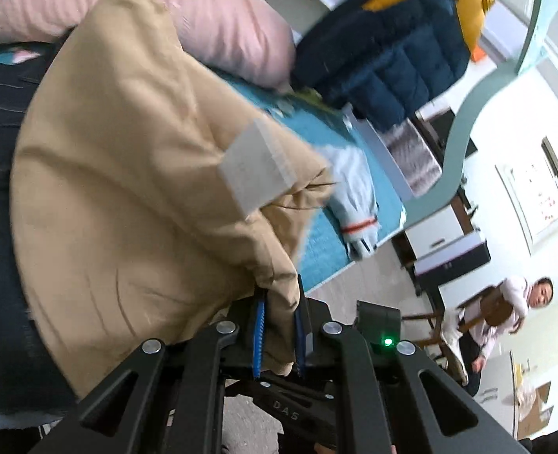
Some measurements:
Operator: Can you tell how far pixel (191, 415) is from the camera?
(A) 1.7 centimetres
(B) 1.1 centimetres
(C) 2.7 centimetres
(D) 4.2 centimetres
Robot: D
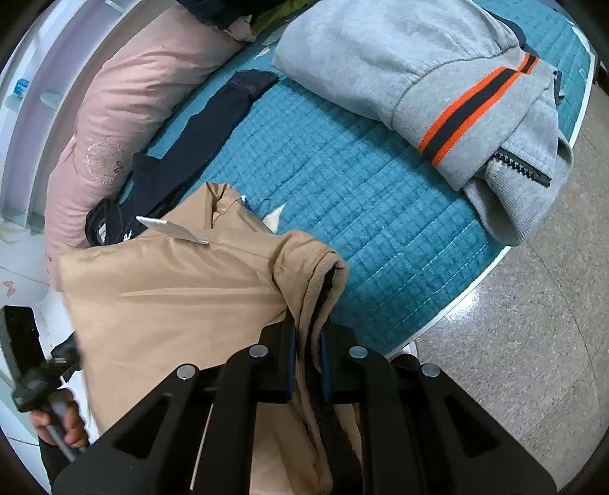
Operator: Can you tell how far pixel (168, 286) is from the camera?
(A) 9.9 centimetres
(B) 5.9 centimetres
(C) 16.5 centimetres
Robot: C
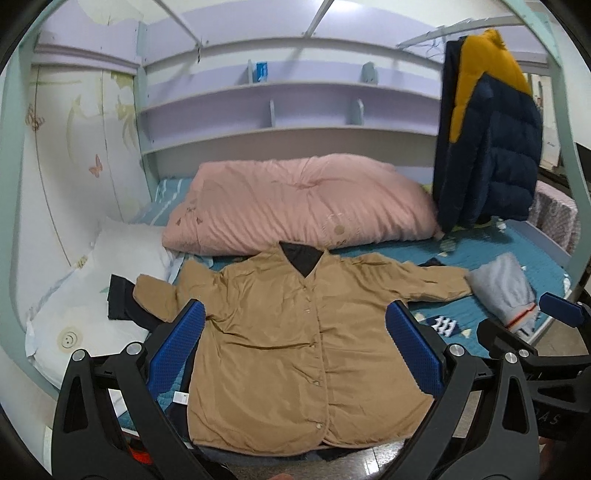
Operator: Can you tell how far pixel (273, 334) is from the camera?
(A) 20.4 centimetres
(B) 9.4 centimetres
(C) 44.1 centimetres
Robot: C
